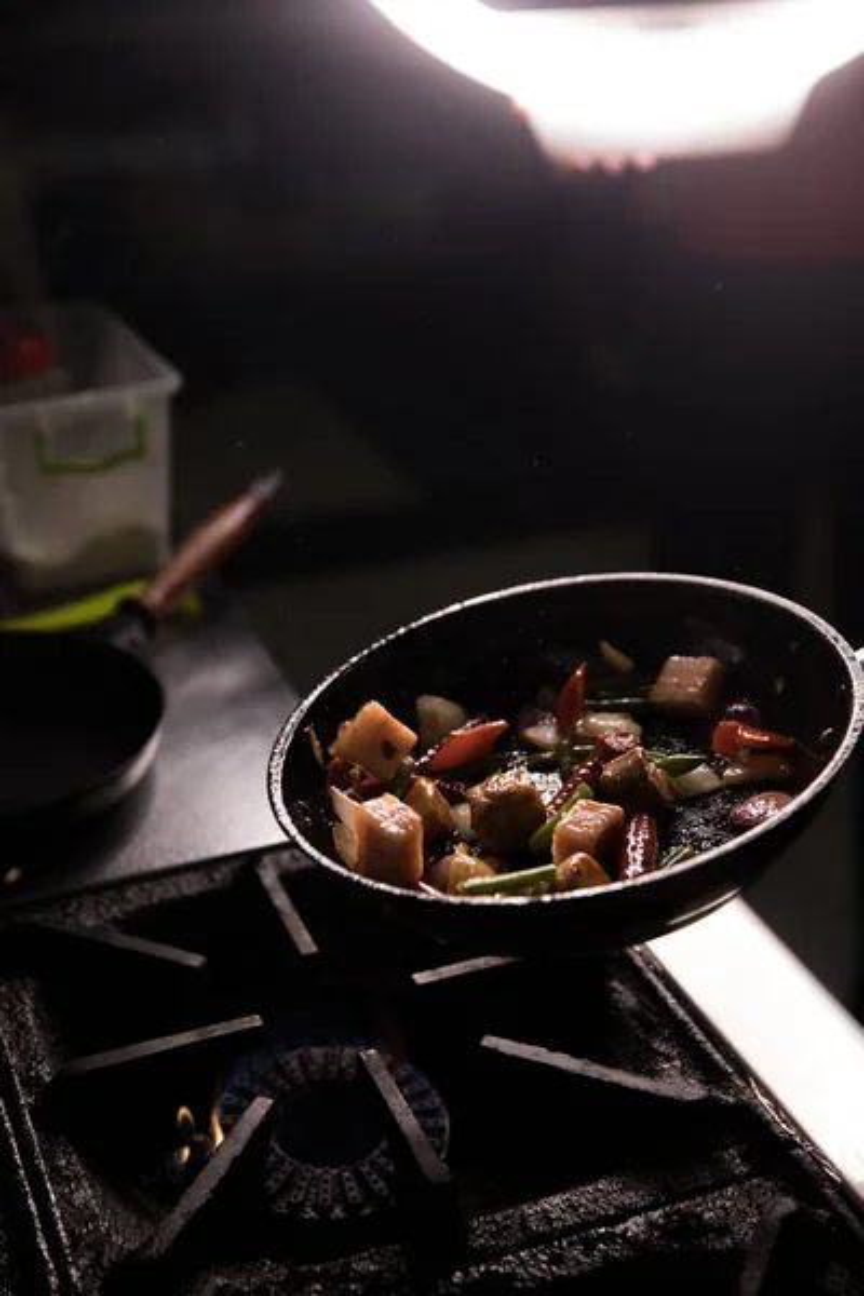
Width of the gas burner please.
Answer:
11 centimetres
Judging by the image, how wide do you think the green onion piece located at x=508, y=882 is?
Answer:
1 centimetre
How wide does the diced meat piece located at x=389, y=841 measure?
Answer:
4 centimetres
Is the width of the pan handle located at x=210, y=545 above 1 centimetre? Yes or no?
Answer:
yes
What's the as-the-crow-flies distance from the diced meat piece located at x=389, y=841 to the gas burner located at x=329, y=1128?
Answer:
20 centimetres
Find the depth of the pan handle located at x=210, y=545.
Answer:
156 centimetres
